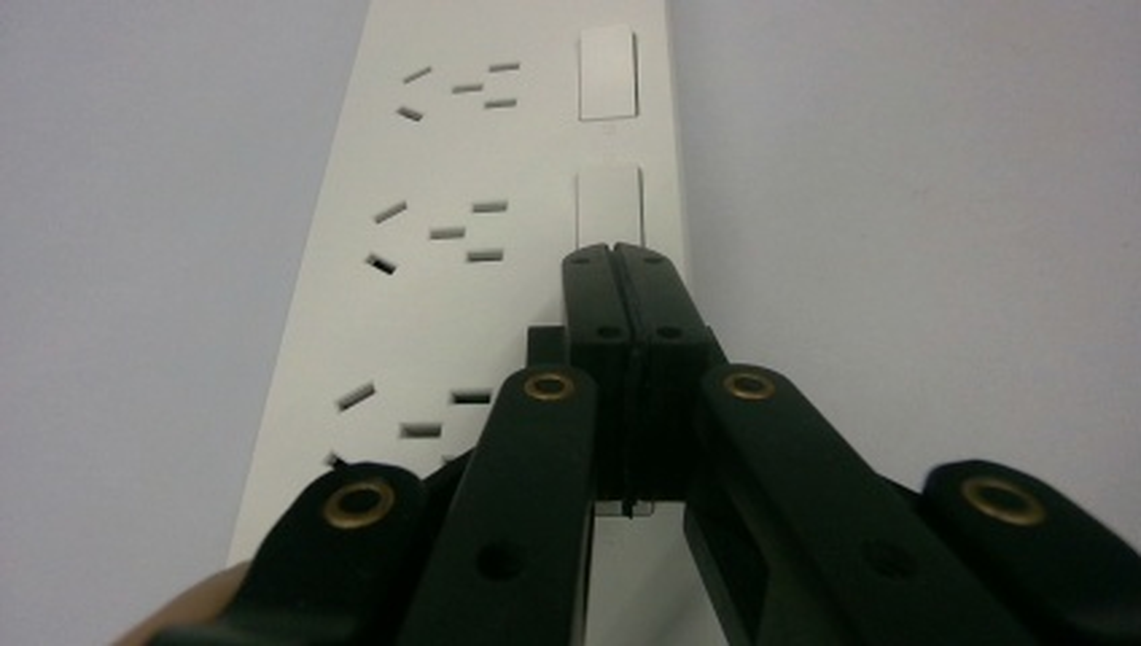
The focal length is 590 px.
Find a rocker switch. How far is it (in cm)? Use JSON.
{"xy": [609, 205], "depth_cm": 12.8}
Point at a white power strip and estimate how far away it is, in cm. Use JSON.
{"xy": [445, 243], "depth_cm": 13.1}
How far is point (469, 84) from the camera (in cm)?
15.3
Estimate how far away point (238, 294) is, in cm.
16.3
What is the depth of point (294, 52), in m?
0.21
